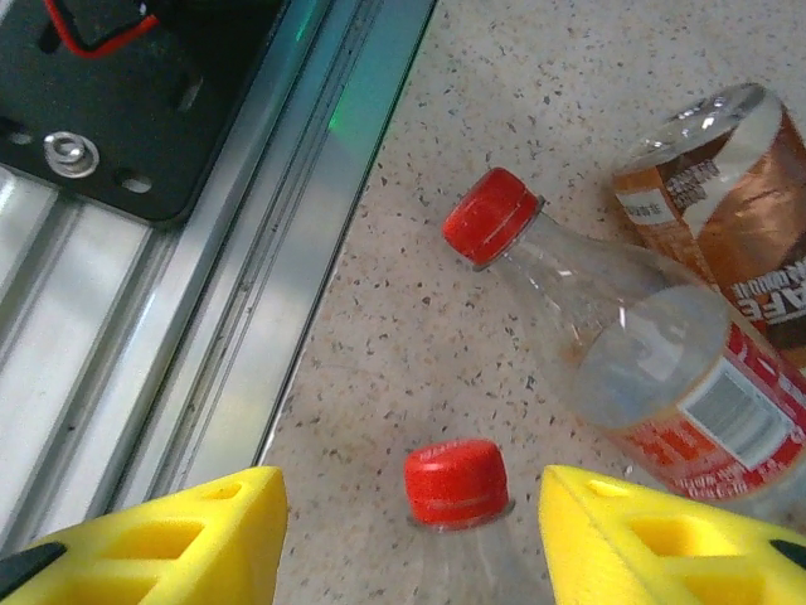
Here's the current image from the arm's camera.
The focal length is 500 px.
Would the red cap at pixel (x=455, y=478) remain out ahead of the end effector after it moves 1 cm forward? Answer yes or no.
yes
If the jaws kept going straight ahead, would they pass within 2 cm of the red cap at pixel (x=455, y=478)? Answer yes or no.
no
